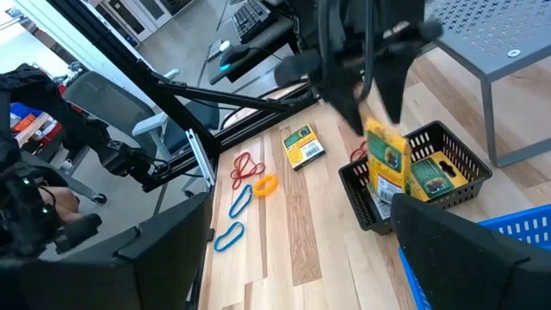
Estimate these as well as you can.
Query: Does a forward translation of 0.1m leave the gripper's fingertips short of the point level with the blue bin at (525, 225)?
Result: Yes.
Query: I need the blue bin at (525, 225) at the black bin at (431, 139). Do I move it left or right in the picture?
Result: Left.
Query: The blue bin at (525, 225) stays where it is. Does the black bin at (431, 139) need to move up or down in the image to get there?
Result: Down.
Query: What depth direction, closer to the camera or farther from it, takes the blue bin at (525, 225) to the black bin at (431, 139)?
Result: Farther.
